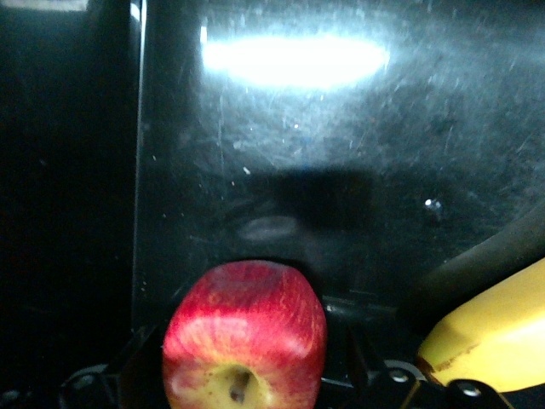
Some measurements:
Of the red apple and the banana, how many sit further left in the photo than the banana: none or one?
one
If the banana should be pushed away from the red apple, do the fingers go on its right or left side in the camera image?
left
